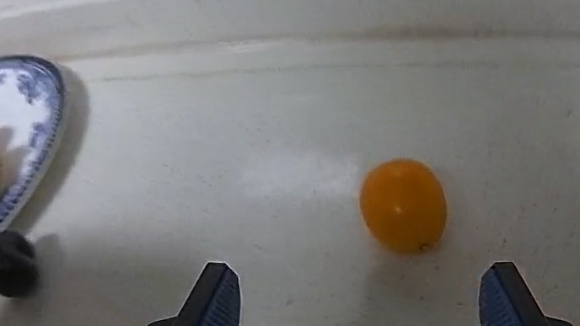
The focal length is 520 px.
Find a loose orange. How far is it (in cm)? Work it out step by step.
Location: (404, 205)
Opposite edges: (388, 160), (419, 252)
Apparent span = sqrt((419 - 388)^2 + (252 - 160)^2) = 97 px
Physical span ≈ 3.6 cm
Distance = focal length * physical span / apparent span = 520 * 3.6 / 97 = 19.3 cm
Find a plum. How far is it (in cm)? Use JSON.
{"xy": [13, 266], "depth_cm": 18.1}
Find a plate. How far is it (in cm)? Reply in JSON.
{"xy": [47, 109], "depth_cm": 27.3}
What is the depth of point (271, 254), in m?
0.20
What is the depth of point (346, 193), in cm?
22.6
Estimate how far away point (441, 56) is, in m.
0.29
